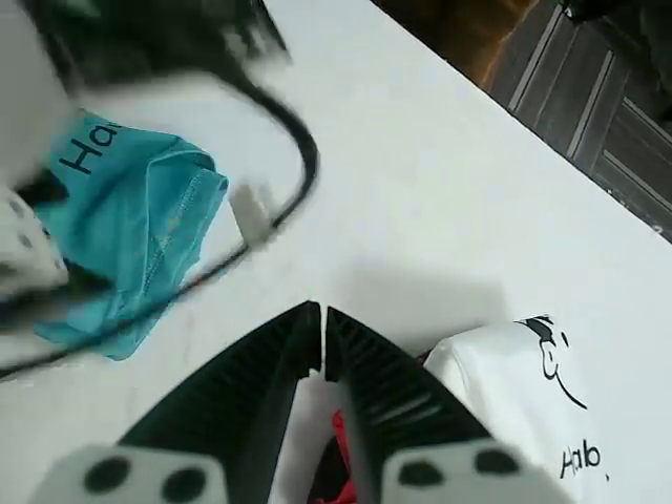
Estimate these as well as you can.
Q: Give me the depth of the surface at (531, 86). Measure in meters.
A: 1.431 meters
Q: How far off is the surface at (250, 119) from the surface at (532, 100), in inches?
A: 50.5 inches
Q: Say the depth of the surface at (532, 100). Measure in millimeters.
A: 1419 millimeters
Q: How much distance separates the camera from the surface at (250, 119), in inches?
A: 14.1 inches
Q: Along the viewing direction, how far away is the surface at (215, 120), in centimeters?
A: 35.0 centimeters
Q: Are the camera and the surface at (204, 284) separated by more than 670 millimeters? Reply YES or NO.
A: NO
